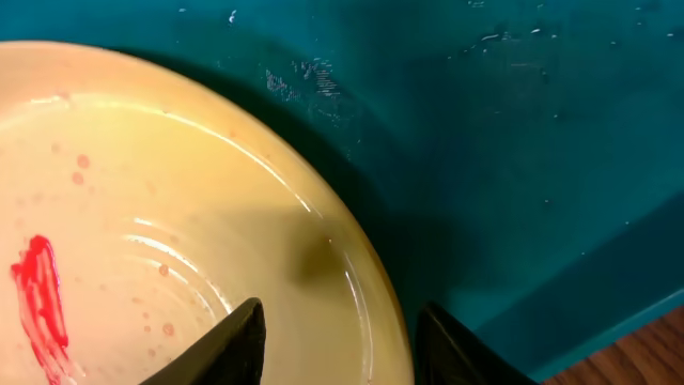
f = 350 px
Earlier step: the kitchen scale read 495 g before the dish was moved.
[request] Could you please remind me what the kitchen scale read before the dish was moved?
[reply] 495 g
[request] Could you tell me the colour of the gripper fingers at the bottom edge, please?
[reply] Black
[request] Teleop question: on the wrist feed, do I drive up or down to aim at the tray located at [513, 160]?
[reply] Up
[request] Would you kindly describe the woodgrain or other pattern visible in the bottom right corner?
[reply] The brown surface there has darker streaks like wood grain.
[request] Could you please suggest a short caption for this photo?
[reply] Plate with a red smear beside gripper
